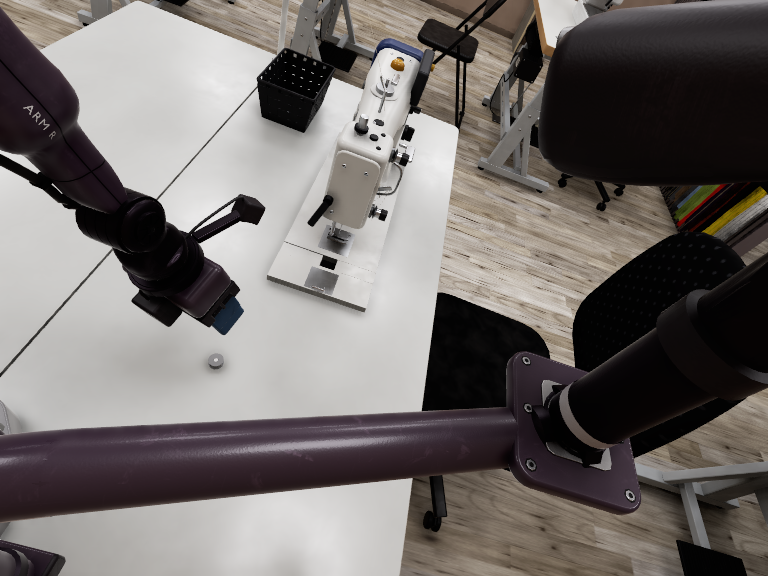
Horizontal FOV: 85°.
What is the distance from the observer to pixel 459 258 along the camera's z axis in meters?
2.129

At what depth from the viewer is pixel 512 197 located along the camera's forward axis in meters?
2.618

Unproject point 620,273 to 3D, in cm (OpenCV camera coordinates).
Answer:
(58.2, -3.6, 103.6)

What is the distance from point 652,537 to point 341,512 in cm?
154.6

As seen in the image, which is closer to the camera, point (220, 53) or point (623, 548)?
point (220, 53)

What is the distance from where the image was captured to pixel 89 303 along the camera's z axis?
614 mm

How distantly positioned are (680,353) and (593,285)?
7.994ft

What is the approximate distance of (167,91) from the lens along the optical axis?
3.157 ft

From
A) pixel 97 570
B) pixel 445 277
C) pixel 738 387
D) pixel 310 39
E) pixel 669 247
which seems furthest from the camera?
pixel 310 39

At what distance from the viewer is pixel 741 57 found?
0.088m

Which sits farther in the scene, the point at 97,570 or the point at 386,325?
the point at 386,325

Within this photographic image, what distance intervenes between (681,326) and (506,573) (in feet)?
4.910

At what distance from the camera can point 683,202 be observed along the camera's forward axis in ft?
9.609

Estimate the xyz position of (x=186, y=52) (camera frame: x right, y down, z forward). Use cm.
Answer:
(-50.7, -60.4, 108.0)

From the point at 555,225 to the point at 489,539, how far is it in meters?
1.844

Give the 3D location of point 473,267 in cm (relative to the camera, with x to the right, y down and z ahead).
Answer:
(45.1, -10.3, 211.9)

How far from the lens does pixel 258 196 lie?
84.6 centimetres

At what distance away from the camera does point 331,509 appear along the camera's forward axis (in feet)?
1.788

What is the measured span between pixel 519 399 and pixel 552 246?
2.435 meters

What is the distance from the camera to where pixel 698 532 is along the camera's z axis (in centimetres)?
147.4

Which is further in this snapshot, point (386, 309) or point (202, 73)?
point (202, 73)

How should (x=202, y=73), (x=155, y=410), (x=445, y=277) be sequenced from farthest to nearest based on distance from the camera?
(x=445, y=277), (x=202, y=73), (x=155, y=410)

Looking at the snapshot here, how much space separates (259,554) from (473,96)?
3.492 m
